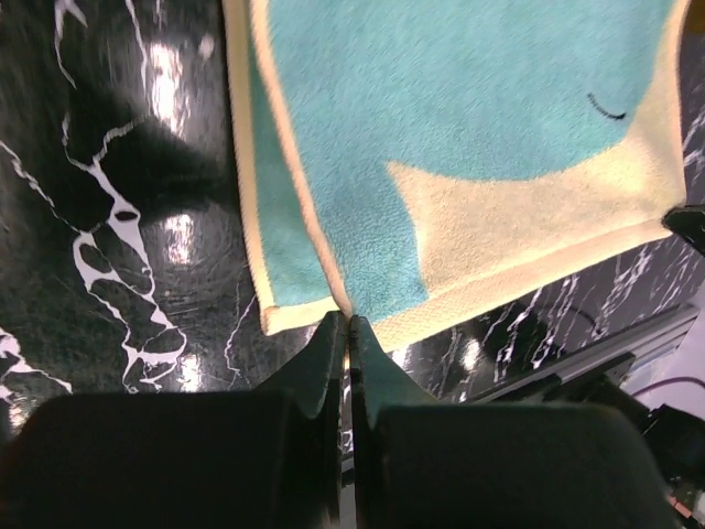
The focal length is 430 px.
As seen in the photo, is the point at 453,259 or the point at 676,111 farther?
the point at 676,111

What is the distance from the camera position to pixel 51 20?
121 millimetres

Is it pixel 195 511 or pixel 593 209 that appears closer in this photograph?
pixel 195 511

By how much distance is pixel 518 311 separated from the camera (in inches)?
13.86

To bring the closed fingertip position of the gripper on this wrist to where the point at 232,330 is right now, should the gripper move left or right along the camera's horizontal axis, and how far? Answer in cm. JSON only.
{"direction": "left", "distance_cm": 5.6}

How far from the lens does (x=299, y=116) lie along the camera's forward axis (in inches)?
6.04

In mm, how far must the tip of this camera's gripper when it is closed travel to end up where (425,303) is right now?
58

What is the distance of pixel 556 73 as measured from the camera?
0.690ft

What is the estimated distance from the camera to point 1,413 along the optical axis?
0.542 feet

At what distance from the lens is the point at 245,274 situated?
0.195m

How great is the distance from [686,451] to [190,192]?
20.45 inches

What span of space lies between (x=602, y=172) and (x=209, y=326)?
223 millimetres

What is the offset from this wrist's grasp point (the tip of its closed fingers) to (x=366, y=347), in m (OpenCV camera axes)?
(0.005, 0.001, -0.041)

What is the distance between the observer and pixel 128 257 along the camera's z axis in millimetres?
163

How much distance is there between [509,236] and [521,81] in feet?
0.242

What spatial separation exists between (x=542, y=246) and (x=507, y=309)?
0.125 metres

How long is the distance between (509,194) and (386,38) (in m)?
0.095

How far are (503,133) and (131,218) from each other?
166 millimetres

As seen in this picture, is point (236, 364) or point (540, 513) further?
point (236, 364)

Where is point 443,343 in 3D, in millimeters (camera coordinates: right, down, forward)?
(65, 54, 313)

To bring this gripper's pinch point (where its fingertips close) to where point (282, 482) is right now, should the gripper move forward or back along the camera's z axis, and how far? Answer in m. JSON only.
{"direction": "back", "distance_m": 0.114}

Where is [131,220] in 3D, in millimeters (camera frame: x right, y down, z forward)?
(-82, -18, 158)

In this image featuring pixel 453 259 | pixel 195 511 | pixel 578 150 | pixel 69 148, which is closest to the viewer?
pixel 195 511

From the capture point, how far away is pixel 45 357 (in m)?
0.164

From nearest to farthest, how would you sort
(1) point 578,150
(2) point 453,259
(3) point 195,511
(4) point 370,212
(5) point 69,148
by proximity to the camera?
1. (3) point 195,511
2. (5) point 69,148
3. (4) point 370,212
4. (2) point 453,259
5. (1) point 578,150

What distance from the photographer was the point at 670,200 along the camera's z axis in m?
0.253

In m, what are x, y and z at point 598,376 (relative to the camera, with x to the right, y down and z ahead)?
(0.300, 0.132, 0.522)
